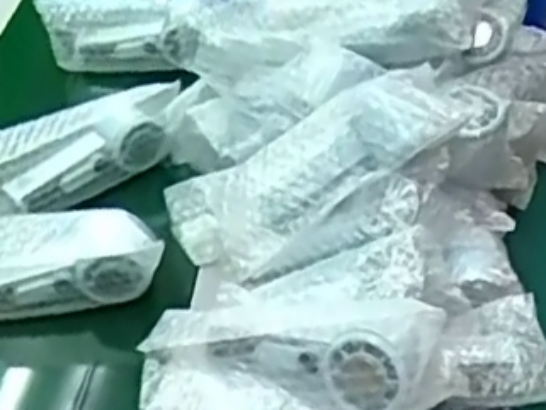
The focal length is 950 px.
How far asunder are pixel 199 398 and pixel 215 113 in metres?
0.309

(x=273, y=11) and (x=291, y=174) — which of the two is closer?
(x=291, y=174)

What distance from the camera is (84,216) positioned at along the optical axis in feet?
2.574

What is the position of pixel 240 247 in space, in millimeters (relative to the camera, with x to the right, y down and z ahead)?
(-25, 33, 744)

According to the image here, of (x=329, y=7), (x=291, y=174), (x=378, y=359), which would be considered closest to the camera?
(x=378, y=359)

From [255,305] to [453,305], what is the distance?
0.461 ft

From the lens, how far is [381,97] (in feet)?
2.298

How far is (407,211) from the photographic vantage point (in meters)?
0.699

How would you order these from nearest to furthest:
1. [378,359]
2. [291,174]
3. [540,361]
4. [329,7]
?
[378,359] < [540,361] < [291,174] < [329,7]

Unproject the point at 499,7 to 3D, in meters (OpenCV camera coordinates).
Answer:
(0.199, -0.173, 0.829)

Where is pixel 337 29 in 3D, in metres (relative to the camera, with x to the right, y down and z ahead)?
(0.055, -0.149, 0.811)

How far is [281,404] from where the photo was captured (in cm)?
60.5

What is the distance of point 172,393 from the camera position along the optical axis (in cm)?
62.2

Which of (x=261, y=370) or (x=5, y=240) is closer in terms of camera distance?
(x=261, y=370)

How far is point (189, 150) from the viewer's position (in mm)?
902

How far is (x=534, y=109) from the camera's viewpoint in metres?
0.842

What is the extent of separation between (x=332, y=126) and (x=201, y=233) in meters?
0.151

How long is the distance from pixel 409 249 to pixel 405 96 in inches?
4.57

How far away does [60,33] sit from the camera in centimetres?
100.9

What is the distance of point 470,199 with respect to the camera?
2.556 ft

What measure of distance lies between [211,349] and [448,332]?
0.561ft

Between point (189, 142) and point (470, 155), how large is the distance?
26.8 centimetres

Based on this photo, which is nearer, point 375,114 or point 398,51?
point 375,114
